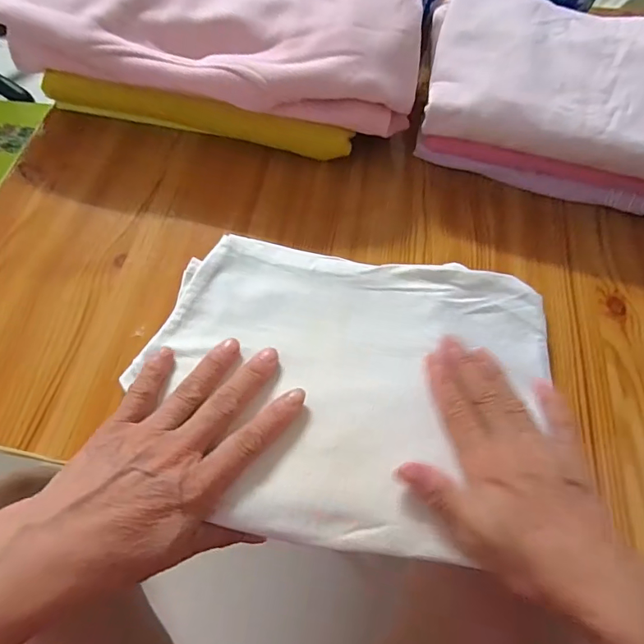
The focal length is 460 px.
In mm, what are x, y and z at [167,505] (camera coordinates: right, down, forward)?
(-79, 94, 233)

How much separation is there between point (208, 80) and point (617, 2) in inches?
26.07

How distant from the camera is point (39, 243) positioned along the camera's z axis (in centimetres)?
34.5

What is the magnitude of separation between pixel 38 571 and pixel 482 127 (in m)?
0.388

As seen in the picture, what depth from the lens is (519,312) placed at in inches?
12.92

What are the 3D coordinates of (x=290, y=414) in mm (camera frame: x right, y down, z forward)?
(-19, 57, 279)

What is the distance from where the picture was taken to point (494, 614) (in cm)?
36.2

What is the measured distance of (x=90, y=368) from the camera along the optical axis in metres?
0.301

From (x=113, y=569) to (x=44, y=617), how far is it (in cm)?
3.1

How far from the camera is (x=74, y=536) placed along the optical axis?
208 mm

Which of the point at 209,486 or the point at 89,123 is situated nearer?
the point at 209,486

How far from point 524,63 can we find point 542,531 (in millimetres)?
340

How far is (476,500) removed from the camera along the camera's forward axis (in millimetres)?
250

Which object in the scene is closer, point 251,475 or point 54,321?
point 251,475

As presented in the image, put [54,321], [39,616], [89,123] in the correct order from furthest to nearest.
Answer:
[89,123] → [54,321] → [39,616]

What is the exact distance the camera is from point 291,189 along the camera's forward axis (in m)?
0.393

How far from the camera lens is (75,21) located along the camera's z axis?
0.341 metres

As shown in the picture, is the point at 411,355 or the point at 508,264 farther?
the point at 508,264

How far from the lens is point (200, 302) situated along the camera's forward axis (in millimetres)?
319

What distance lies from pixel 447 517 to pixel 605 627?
0.267 feet

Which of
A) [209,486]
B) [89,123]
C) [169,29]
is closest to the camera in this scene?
[209,486]

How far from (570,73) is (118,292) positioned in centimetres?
38.9

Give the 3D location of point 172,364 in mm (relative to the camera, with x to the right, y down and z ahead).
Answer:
(-97, 27, 295)
